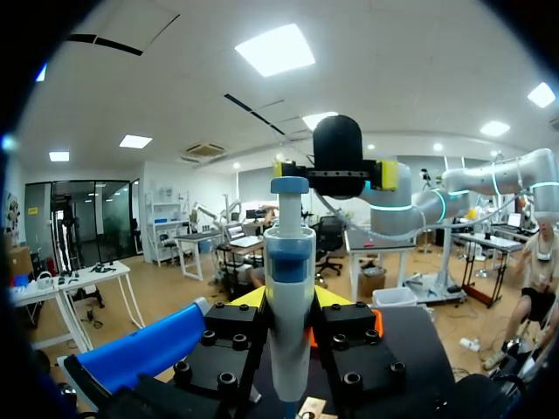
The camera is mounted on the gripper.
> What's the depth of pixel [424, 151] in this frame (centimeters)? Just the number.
371.4
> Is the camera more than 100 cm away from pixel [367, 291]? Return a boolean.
true
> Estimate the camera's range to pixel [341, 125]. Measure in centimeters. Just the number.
22.2
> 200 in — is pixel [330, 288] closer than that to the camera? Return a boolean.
true
